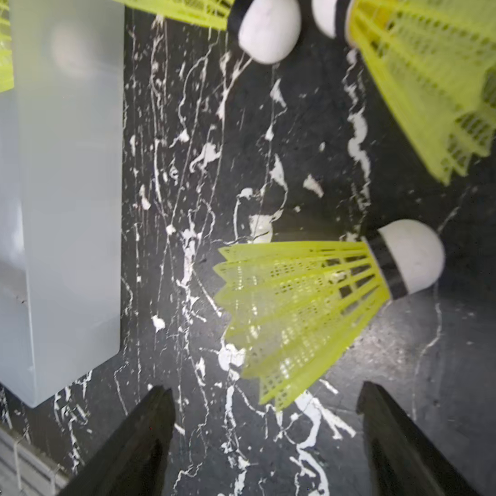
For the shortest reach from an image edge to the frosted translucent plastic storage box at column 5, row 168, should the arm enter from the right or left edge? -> left
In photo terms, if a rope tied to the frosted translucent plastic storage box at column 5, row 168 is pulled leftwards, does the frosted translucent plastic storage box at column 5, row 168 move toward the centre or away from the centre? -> away from the centre
